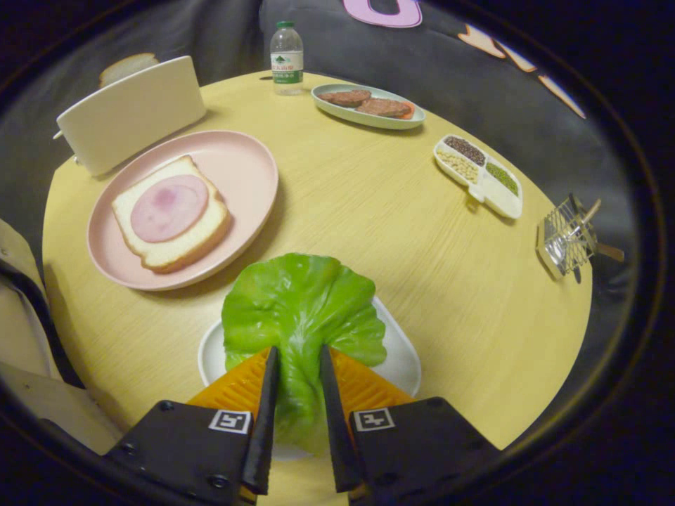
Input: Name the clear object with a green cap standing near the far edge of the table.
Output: A plastic bottle
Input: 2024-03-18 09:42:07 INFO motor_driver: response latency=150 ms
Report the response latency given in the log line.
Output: The response latency is 150 ms.
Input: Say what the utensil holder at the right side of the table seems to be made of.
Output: Metal
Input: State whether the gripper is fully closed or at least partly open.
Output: Partly open
Input: For this image, is the green leaf located at x=300, y=309 less than 8 centimetres away from the camera? Yes or no?
Output: No.
